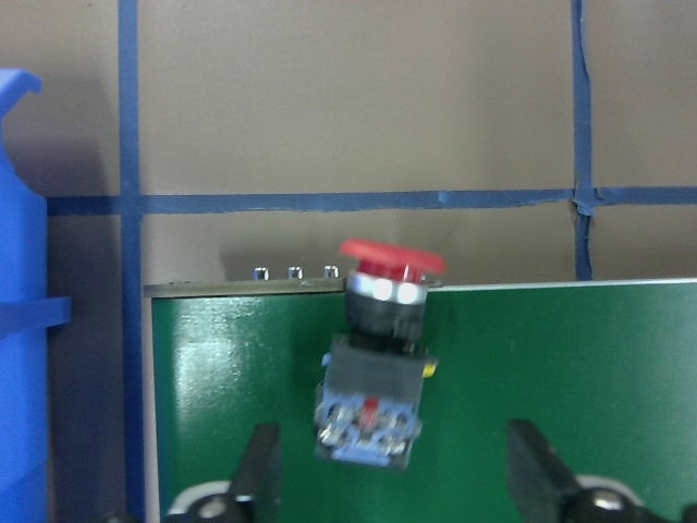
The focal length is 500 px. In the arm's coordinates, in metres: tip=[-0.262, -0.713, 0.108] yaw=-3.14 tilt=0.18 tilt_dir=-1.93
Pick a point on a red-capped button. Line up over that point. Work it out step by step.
Red-capped button: pixel (383, 260)
Where the gripper would land: (379, 418)
Offset right in the picture ≈ 0.004 m
Offset up in the picture ≈ 0.061 m
Picture right, in the arm's axes = (cos(yaw), sin(yaw)) = (cos(-3.14), sin(-3.14)) = (-1.000, -0.002)
Picture up, in the arm's axes = (-sin(yaw), cos(yaw)) = (0.002, -1.000)
Move = offset right × picture right + offset up × picture up = 0.004 × (-1.000, -0.002) + 0.061 × (0.002, -1.000) = (-0.004, -0.061) m
Target = tip + move = (-0.262, -0.713) + (-0.004, -0.061) = (-0.266, -0.774) m
Distance to move = √((-0.004)² + (-0.061)²) = 0.061 m
Already lined up (within 0.02 m)? 0.061 ≥ 0.02, so no
